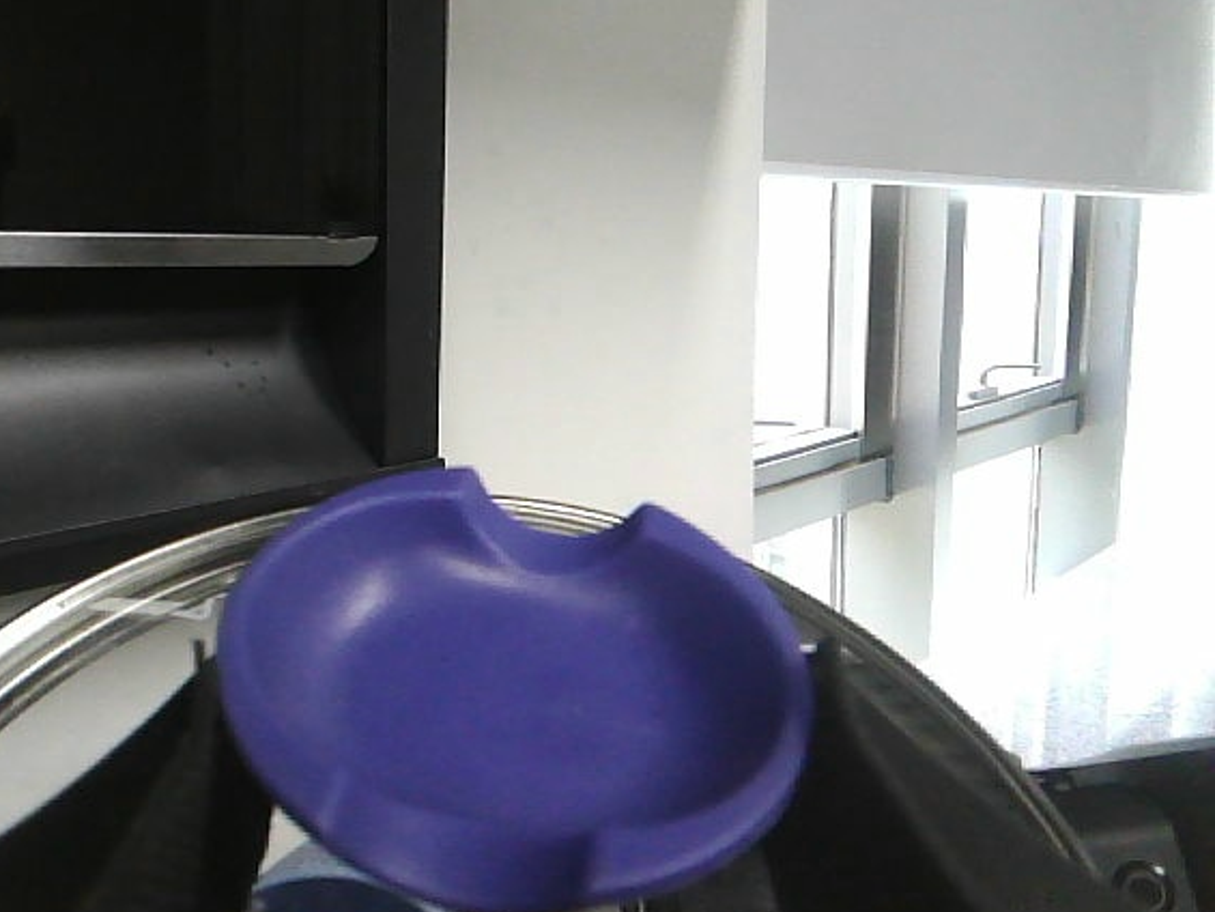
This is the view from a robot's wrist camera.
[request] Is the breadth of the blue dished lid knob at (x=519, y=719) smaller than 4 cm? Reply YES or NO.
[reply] NO
